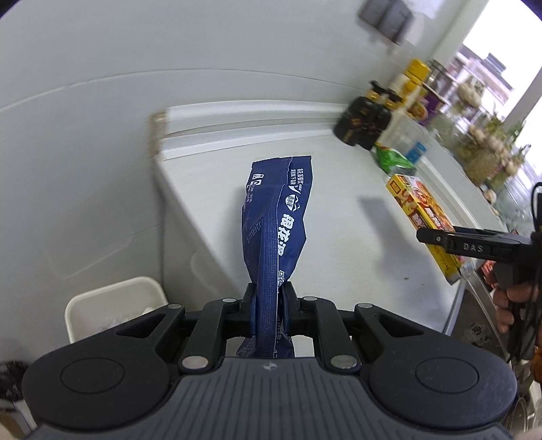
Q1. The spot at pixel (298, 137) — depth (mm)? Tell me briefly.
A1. The spot at pixel (298, 137) sits 437 mm from the camera.

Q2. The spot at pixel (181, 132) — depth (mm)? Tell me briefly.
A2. The spot at pixel (181, 132) sits 286 mm from the camera.

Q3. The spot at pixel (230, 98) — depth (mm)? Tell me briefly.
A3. The spot at pixel (230, 98) sits 306 mm from the camera.

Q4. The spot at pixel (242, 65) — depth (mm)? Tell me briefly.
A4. The spot at pixel (242, 65) sits 269 mm from the camera.

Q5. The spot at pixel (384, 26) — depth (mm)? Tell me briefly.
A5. The spot at pixel (384, 26) sits 308 mm from the camera.

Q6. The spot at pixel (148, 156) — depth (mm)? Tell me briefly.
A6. The spot at pixel (148, 156) sits 292 mm from the camera.

